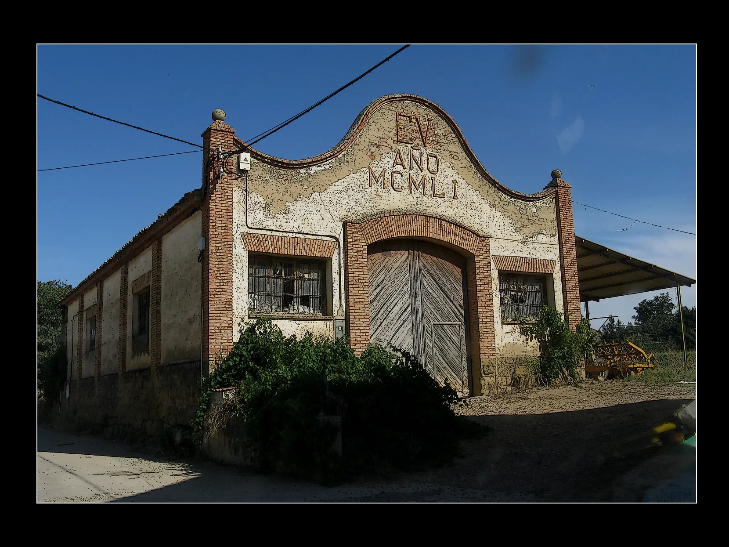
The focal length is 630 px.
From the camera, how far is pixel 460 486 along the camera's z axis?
7.62m

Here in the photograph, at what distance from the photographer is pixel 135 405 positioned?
14.3 m

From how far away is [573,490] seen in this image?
22.6 feet

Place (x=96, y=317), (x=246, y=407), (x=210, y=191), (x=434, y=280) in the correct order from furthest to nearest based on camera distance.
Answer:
(x=96, y=317) > (x=434, y=280) > (x=210, y=191) > (x=246, y=407)

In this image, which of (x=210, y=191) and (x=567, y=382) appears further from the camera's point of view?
(x=567, y=382)

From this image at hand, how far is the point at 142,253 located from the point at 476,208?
313 inches

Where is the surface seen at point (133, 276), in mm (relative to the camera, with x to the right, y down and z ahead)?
(-5738, 76, 15630)

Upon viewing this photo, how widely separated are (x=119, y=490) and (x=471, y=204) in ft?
29.4

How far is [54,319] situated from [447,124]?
79.9 feet

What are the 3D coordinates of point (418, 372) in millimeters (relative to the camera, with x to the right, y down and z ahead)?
(864, 1573, 10013)

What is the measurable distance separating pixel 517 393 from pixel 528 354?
1.11 m

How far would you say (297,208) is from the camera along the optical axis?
11926 millimetres

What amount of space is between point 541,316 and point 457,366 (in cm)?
247

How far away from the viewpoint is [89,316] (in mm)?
19859

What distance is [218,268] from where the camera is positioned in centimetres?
1099

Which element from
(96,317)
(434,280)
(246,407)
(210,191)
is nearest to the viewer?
(246,407)

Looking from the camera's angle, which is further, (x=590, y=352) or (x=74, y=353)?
(x=74, y=353)

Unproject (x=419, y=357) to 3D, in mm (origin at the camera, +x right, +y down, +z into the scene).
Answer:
(1149, 1748, 13105)

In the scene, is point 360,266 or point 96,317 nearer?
point 360,266

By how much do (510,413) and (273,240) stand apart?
17.6 ft

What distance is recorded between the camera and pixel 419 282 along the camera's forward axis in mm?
13363

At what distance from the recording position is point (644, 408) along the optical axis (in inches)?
409

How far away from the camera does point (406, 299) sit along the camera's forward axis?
43.1ft
